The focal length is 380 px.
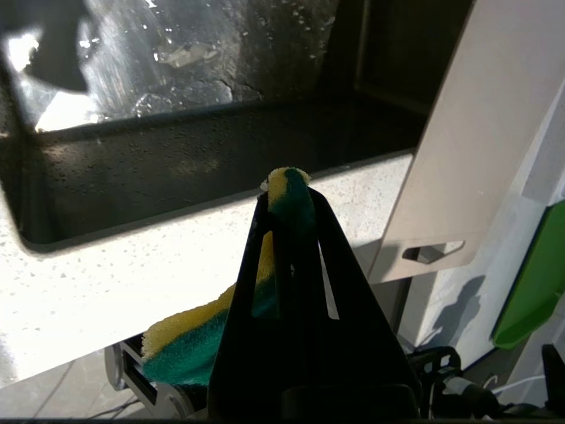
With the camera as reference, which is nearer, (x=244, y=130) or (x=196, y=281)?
(x=196, y=281)

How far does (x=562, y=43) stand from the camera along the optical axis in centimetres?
50.7

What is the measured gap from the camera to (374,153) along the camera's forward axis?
1.366 feet

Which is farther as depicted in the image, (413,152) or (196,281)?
(413,152)

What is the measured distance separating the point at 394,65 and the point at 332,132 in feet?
0.60

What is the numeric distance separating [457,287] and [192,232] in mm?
532

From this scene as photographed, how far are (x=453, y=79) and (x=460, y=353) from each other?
62.3 centimetres

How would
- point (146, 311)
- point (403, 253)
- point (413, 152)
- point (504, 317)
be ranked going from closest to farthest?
1. point (146, 311)
2. point (413, 152)
3. point (403, 253)
4. point (504, 317)

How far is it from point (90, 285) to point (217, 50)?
1.100 ft

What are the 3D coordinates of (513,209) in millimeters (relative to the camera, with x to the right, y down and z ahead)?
(397, -3, 681)

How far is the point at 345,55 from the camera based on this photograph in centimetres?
59.3

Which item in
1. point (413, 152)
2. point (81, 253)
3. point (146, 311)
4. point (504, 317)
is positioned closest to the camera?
point (81, 253)

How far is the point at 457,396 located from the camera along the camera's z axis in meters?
0.62

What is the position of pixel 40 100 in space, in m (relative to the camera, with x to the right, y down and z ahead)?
(-0.253, -0.116, 0.384)

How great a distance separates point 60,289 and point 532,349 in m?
1.24

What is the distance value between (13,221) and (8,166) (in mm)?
55

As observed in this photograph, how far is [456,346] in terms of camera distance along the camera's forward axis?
786mm

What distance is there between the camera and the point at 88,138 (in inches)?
16.34

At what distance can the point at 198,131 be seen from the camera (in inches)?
17.69

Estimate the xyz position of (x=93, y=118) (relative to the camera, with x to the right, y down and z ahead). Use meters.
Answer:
(-0.214, -0.106, 0.420)

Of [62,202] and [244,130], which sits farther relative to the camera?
[244,130]

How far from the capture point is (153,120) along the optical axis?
462mm

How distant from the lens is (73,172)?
0.35m
